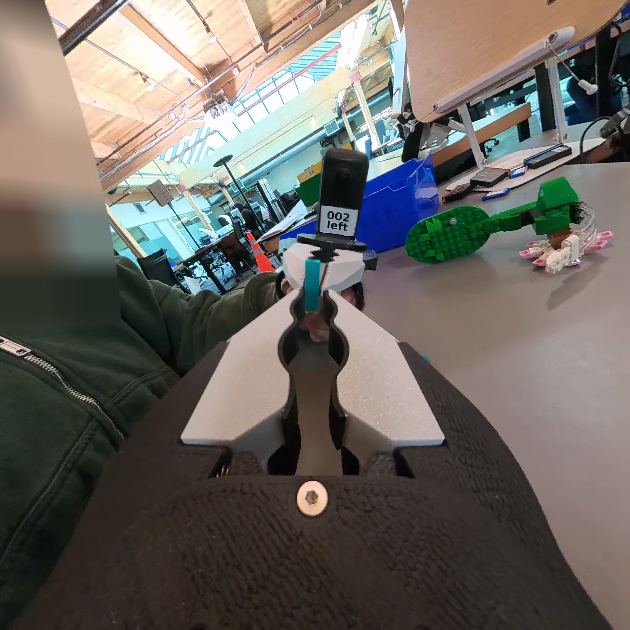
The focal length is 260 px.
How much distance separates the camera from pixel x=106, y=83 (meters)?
Close to 4.027 meters.
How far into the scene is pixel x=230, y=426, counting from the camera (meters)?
Maybe 0.067 meters.
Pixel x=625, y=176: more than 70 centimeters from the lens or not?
No.
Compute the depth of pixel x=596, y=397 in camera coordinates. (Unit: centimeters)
Looks like 14.4 centimeters.
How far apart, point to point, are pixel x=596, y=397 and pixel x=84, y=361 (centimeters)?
It's about 39.0 centimeters.
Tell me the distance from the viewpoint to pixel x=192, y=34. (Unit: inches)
About 158.8 inches from the camera.
